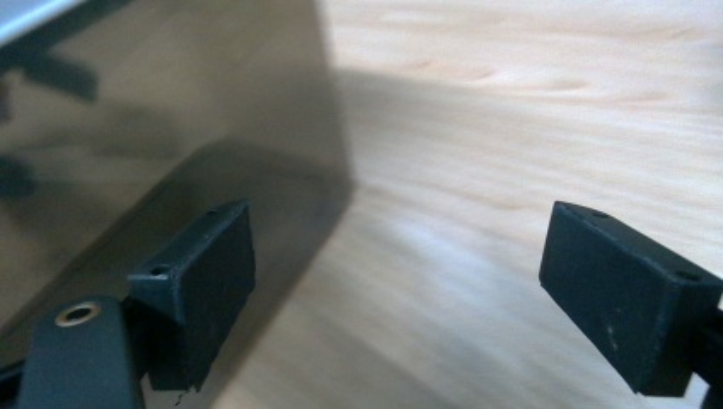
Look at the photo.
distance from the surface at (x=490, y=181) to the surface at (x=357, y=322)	8.8 centimetres
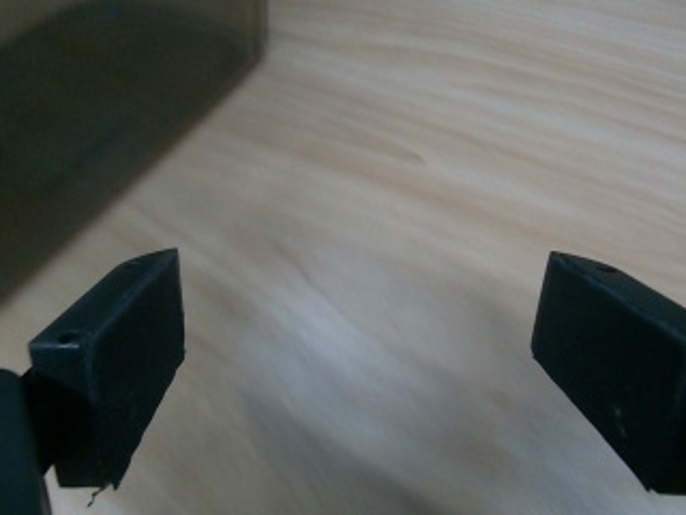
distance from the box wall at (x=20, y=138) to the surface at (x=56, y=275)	7.5 centimetres
